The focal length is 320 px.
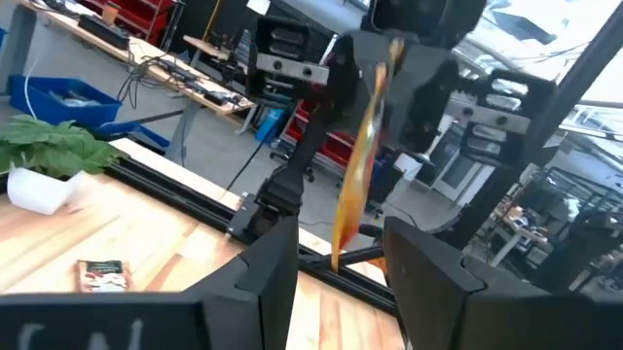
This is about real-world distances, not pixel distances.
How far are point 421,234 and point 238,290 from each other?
2.04 inches

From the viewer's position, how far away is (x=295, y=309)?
55.7 cm

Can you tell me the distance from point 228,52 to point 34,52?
2475mm

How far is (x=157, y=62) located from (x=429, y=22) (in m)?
2.007

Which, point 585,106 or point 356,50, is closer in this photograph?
point 356,50

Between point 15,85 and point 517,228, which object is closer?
point 15,85

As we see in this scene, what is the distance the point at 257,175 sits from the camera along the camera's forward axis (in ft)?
10.991

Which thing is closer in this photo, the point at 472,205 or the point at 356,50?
the point at 356,50

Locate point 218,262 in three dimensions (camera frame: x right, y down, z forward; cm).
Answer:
(-17.0, 15.2, 56.0)

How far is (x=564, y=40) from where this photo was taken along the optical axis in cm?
356.7

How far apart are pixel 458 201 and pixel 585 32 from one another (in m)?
2.727

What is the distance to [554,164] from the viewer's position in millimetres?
4586

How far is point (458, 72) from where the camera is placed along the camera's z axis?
0.182 meters

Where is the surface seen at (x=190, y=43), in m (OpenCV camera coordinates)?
(-1.696, -1.849, 4.296)

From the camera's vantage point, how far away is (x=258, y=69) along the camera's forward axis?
20.8 centimetres

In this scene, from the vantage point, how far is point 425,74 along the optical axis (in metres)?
0.172

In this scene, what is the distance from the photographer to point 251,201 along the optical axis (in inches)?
30.20
